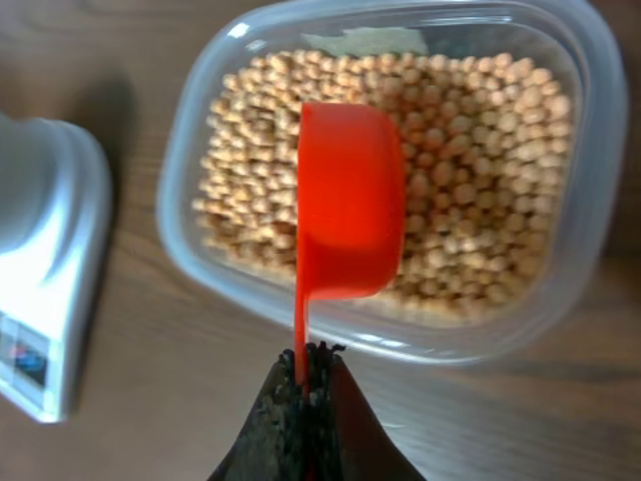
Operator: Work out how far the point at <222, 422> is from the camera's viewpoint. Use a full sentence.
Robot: The distance between the lens and the point at <222, 422> is 24.5 cm.
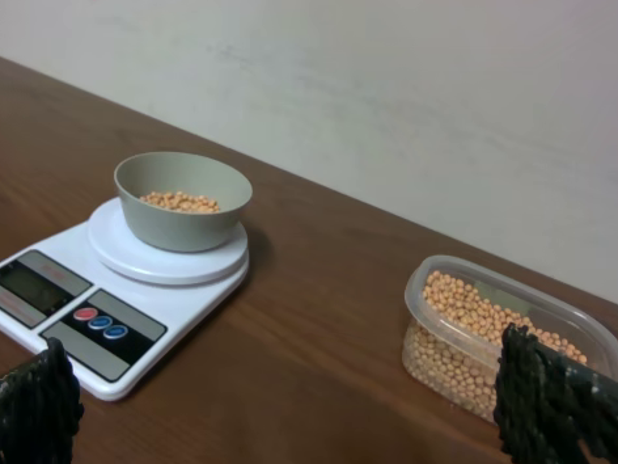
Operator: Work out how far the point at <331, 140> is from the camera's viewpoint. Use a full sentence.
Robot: The distance between the lens and the point at <331, 140> is 64.0 cm.
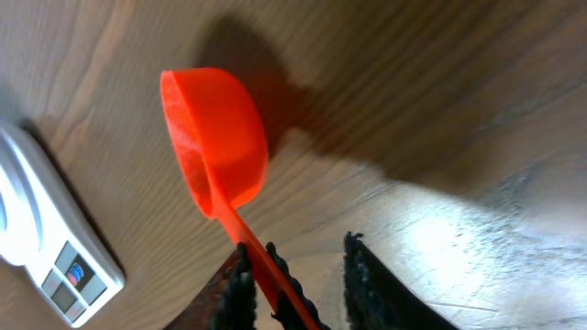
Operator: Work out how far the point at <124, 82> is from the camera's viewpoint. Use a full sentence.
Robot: The distance between the lens and the point at <124, 82> is 19.8 cm.
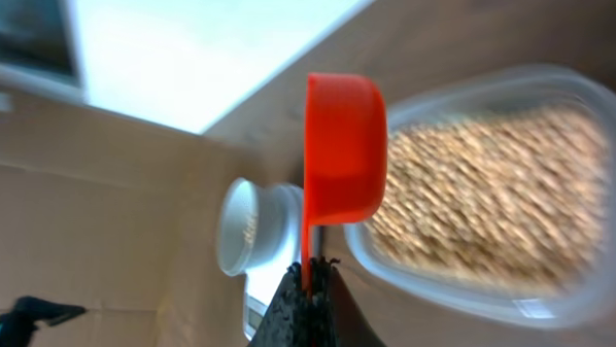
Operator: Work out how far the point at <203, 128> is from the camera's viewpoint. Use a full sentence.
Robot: The distance between the lens and the point at <203, 128> is 109.9 cm.
